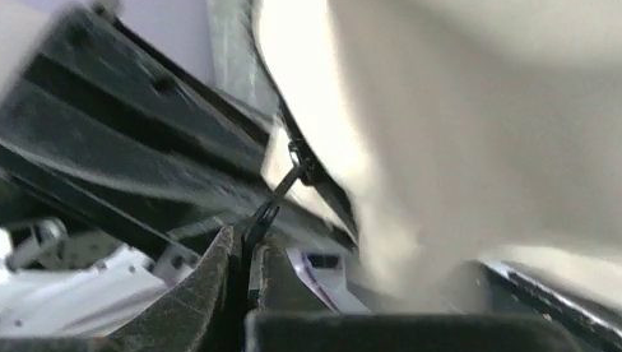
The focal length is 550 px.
what is distance of the point at x=151, y=27 to the camera
(in centimeters)
Around 69.2 centimeters.
Can you tell how far the point at x=135, y=242 is from the camera? (in centimeters)
22.0 centimeters from the camera.
camera to the point at x=300, y=153 distance pls
(in centimeters)
Around 16.4 centimeters.
